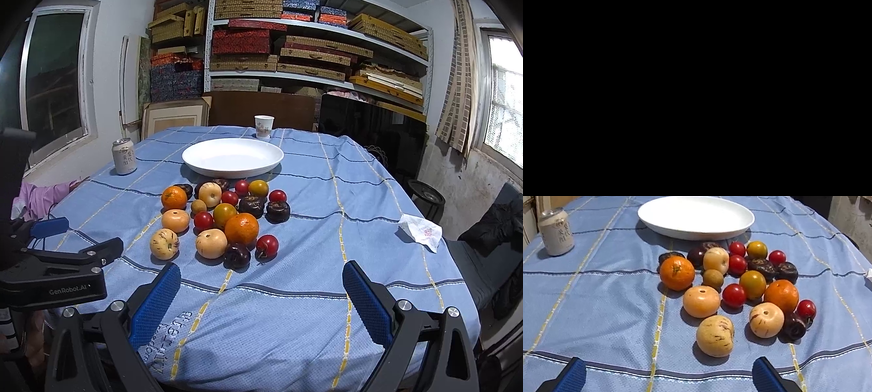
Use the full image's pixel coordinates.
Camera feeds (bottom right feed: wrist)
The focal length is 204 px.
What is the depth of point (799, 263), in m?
0.326
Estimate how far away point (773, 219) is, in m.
0.483
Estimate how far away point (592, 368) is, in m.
0.193
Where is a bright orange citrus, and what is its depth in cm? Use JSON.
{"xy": [678, 274], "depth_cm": 25.2}
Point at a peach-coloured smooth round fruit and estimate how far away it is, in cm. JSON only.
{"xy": [701, 302], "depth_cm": 22.4}
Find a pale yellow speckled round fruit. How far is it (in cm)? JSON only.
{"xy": [715, 335], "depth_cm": 18.2}
